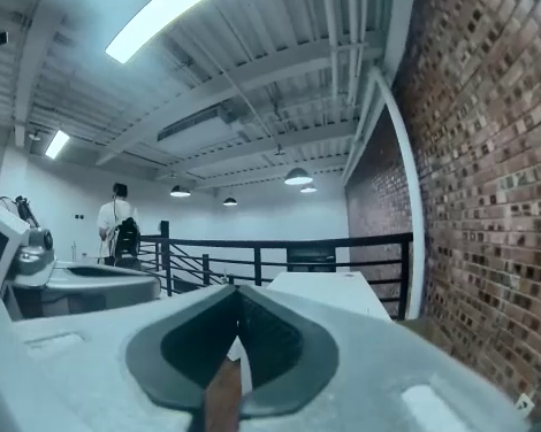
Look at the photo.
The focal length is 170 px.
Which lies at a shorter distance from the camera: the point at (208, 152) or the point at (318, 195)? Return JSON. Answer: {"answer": "point at (208, 152)"}
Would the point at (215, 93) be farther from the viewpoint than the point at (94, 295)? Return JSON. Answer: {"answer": true}
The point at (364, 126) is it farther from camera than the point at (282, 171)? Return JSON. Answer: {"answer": false}
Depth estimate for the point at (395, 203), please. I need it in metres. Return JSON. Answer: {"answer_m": 1.99}
